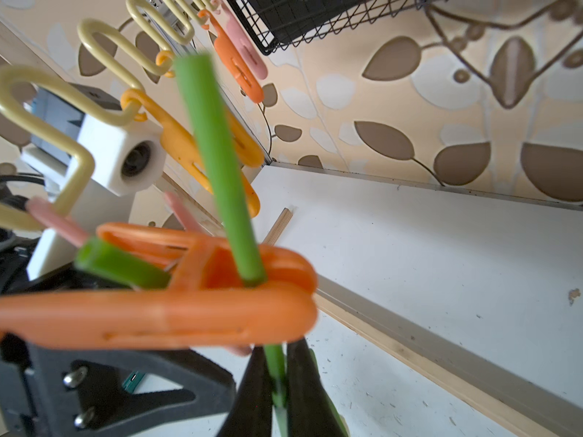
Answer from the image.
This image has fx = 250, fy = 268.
### How far is the point at (547, 177) from me, looking through this camera?
31.5 centimeters.

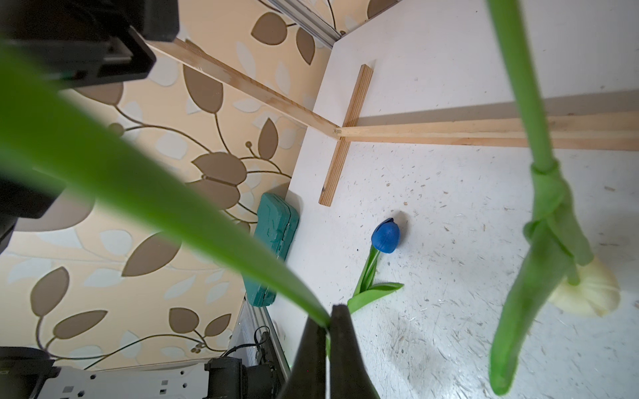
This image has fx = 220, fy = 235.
### How far is the blue flower at (386, 236) from me, looking through this camera?
28.2 centimeters.

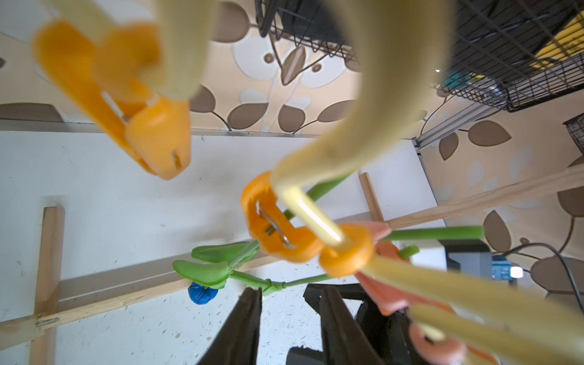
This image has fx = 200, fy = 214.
### How far is the point at (529, 158) from me, looking through this camera?
52.8 centimeters.

